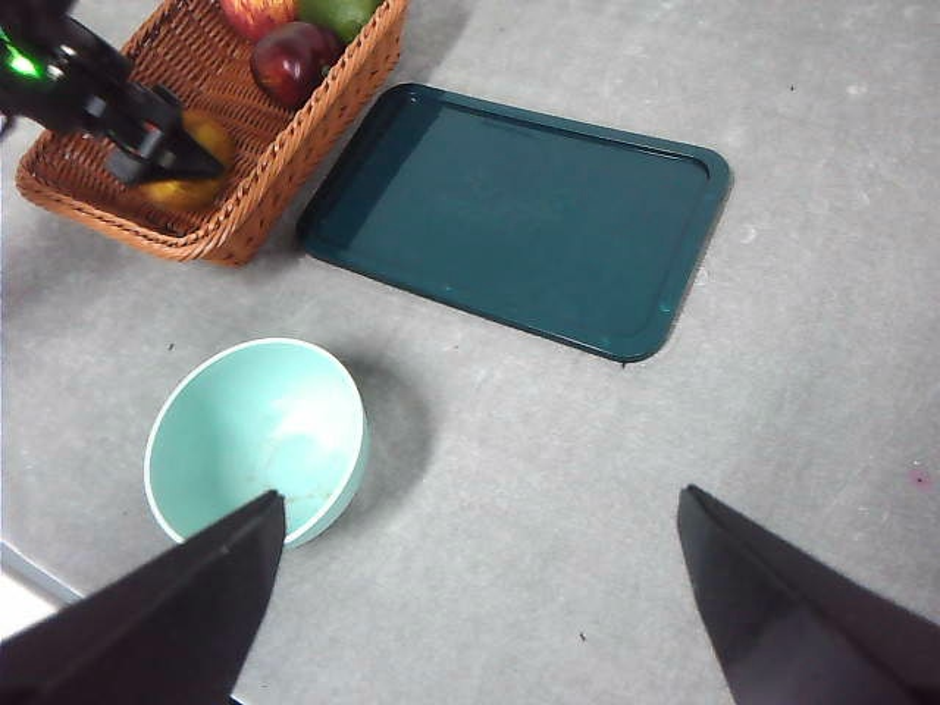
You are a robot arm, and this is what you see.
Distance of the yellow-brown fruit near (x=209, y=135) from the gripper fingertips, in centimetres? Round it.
44 cm
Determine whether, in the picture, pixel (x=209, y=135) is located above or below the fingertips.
above
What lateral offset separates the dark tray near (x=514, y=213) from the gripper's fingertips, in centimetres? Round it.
right 2 cm
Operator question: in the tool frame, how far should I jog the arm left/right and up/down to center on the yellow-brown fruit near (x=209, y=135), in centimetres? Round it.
left 19 cm, then up 4 cm
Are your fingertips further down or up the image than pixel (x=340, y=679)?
up
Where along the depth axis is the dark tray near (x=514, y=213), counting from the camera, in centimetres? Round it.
45 cm
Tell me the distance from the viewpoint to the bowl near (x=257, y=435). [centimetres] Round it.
41 cm
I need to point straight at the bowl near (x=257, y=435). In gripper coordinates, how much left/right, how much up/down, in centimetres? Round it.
left 14 cm, then down 12 cm
